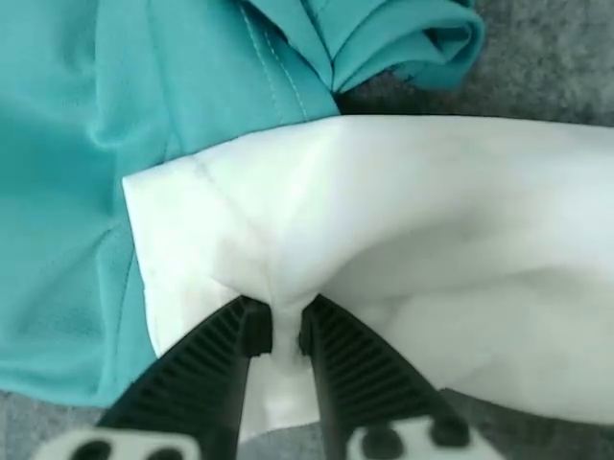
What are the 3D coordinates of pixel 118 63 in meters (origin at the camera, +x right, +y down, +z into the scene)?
(-0.058, -0.053, 0.136)

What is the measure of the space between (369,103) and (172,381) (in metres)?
0.103

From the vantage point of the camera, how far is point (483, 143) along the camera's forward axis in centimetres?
12.2

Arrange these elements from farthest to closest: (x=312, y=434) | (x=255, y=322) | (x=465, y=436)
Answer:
(x=312, y=434), (x=255, y=322), (x=465, y=436)

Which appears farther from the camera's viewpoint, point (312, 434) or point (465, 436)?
point (312, 434)

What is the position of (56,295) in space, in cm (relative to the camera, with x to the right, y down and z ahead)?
(-8.4, 2.2, 14.8)

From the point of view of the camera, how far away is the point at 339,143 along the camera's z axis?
0.119 metres

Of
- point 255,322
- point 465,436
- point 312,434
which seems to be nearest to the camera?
point 465,436

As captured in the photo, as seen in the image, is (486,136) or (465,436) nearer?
(465,436)

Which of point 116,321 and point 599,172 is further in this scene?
point 116,321

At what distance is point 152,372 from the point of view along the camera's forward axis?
0.094 metres

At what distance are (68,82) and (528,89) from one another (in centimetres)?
14.7

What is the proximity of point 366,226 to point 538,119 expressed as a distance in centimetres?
6.9

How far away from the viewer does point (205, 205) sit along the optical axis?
4.95 inches

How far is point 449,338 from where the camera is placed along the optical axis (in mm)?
132

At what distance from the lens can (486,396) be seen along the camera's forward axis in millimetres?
132

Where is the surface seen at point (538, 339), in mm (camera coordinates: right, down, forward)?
(70, 32, 131)

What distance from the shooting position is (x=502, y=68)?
141 millimetres

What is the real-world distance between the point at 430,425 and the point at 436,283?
6.0 cm

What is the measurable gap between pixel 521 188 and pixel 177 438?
4.23 inches

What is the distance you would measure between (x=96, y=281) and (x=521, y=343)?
0.138 m

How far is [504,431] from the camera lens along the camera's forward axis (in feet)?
0.446

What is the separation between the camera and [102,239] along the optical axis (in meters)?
0.148
